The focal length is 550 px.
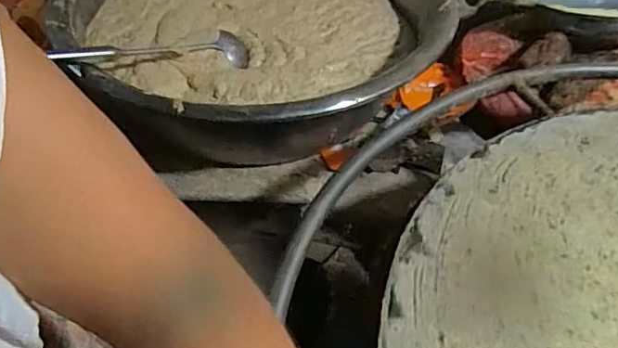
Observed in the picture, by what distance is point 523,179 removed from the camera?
1.726 feet

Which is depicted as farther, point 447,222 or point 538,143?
point 538,143

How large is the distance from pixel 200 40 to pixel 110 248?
602 millimetres

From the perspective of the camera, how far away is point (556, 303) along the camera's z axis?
0.440m

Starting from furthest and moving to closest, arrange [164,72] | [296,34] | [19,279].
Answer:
1. [296,34]
2. [164,72]
3. [19,279]

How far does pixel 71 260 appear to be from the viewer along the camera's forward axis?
22.8cm

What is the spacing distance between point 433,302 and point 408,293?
1.9cm

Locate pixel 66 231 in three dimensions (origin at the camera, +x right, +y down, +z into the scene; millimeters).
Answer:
(-101, 24, 220)

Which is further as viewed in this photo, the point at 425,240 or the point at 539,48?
the point at 539,48

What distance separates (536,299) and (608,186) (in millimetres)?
157

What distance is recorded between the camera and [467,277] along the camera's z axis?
452mm

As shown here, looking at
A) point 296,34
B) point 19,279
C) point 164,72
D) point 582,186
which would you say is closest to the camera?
point 19,279

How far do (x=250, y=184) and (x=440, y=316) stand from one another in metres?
0.414

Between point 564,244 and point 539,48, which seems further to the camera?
point 539,48

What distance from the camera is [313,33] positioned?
0.847 meters

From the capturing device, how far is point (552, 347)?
416 mm

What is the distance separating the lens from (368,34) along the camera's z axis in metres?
0.859

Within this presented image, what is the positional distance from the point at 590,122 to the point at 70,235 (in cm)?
53.7

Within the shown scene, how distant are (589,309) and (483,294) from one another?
0.076 m

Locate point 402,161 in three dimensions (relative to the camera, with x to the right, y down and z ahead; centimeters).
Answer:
(13.1, -2.1, 80.5)

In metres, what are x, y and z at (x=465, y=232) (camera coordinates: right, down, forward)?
(0.130, 0.048, 0.482)

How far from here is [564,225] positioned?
1.614ft

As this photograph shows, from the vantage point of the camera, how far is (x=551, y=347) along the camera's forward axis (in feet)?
1.365
